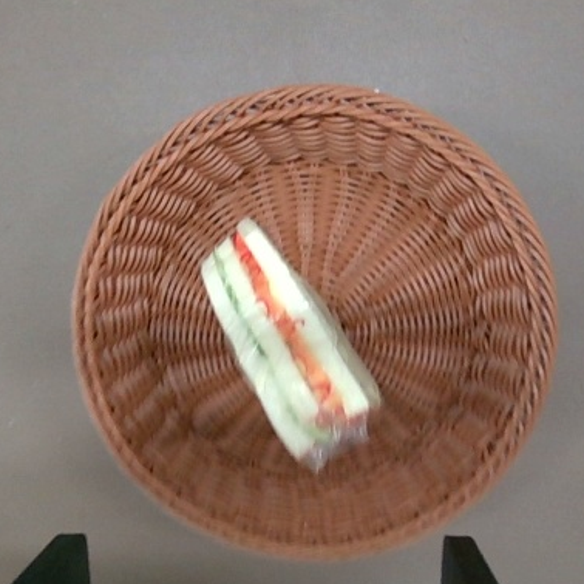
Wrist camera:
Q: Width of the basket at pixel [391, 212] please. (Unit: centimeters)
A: 28.7 centimeters.
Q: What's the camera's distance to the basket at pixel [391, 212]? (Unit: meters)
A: 0.382 meters.
